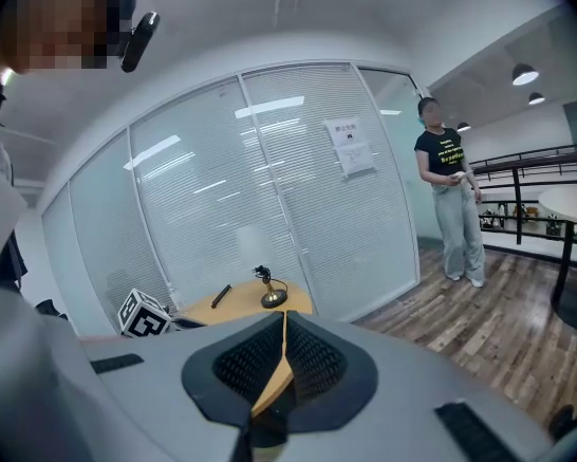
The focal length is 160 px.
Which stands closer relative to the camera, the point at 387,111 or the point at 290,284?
the point at 290,284

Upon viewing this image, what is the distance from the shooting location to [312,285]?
1.246m

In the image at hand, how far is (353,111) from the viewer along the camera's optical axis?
1.189 meters

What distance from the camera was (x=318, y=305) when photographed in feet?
4.152

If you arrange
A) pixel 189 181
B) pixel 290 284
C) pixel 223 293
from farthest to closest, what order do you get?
pixel 189 181, pixel 223 293, pixel 290 284

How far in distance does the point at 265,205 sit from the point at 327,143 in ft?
2.310

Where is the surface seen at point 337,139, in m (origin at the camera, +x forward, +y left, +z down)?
(1.184, -0.400, -0.753)

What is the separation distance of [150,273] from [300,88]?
203.3 cm

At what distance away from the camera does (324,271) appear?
1.250 m

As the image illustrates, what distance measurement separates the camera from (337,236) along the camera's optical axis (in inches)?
48.93

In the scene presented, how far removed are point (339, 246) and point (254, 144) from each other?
104.1 cm

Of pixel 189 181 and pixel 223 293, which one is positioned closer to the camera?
pixel 223 293

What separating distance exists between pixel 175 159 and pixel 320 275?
4.886ft

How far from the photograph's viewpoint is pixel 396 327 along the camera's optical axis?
1.026m

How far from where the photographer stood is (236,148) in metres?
1.109

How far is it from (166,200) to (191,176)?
0.282m

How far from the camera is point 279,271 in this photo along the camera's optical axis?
3.942 feet

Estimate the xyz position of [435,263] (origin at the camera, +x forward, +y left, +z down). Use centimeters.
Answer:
(152.4, -179.6, 38.5)

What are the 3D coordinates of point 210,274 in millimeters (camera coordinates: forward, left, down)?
(1142, 601, 333)

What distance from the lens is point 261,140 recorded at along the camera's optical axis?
1124 mm

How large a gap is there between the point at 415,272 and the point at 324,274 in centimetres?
103.3

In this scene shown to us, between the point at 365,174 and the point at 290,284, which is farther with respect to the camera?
the point at 365,174

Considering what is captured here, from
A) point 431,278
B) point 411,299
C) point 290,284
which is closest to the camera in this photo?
point 290,284
